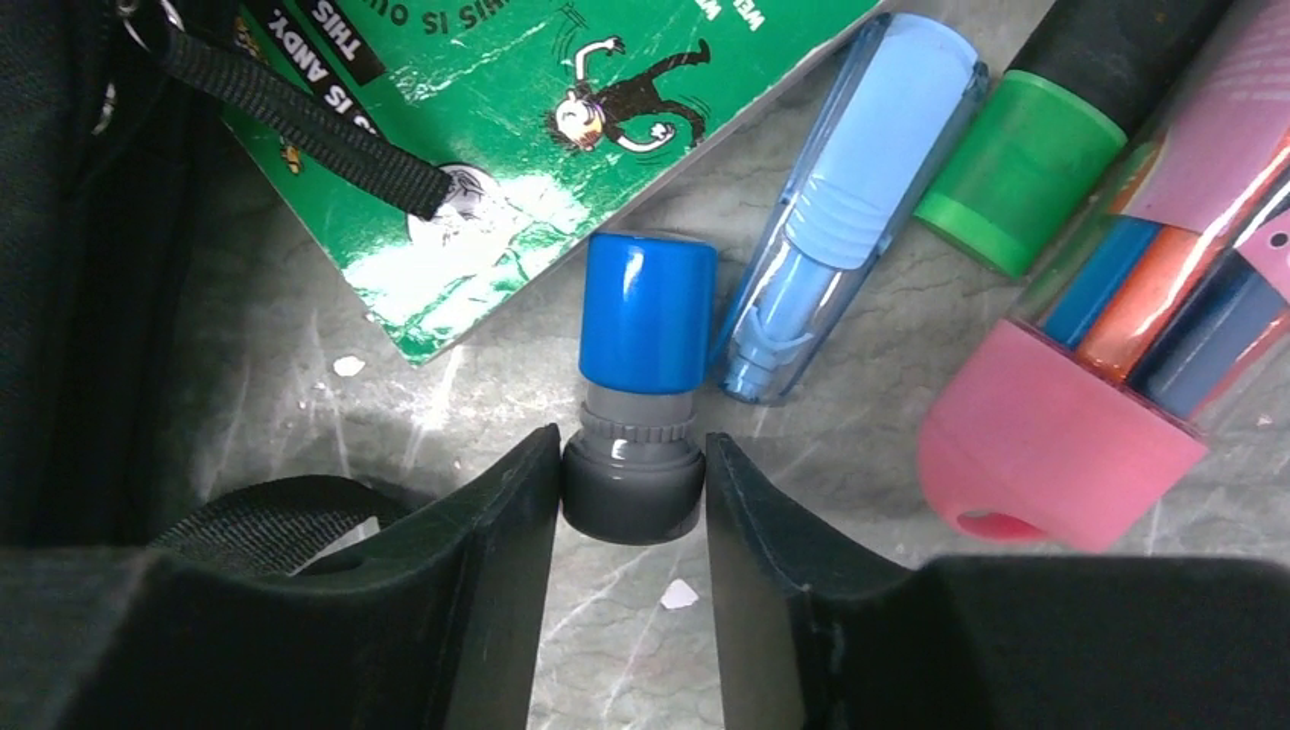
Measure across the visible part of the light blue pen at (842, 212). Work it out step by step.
True size ≈ 2.5 cm
Endpoints: (788, 180), (891, 242)
Apparent size = √((891 − 788)² + (242 − 180)²) = 120 px
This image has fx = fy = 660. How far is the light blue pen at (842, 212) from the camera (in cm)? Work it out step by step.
Depth = focal length × true size / apparent size = 660 × 2.5 / 120 = 13.8 cm
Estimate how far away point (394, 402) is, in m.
0.173
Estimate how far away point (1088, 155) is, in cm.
12.4
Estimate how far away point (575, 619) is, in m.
0.185
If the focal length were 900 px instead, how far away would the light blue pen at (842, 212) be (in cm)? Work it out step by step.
Depth = focal length × true size / apparent size = 900 × 2.5 / 120 = 18.8 cm
